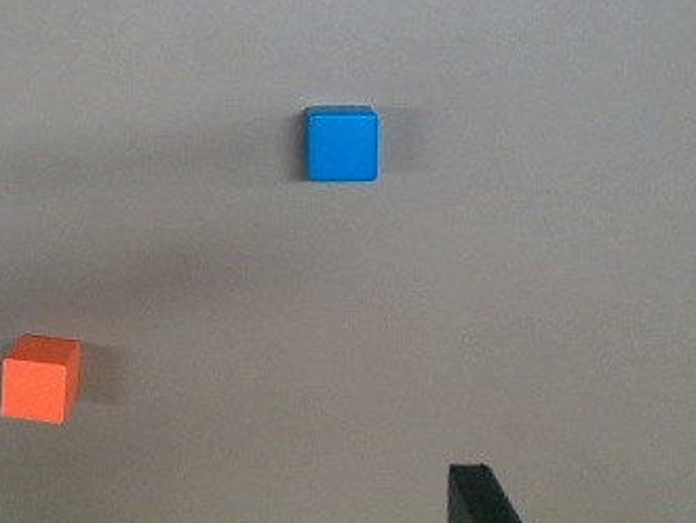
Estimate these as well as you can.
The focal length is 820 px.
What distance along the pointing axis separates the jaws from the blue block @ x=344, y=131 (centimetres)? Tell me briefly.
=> That'd be 42.7 cm.
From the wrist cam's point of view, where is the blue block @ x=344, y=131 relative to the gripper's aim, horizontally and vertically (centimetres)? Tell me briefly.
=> Move 7.4 cm right and 4.7 cm up.
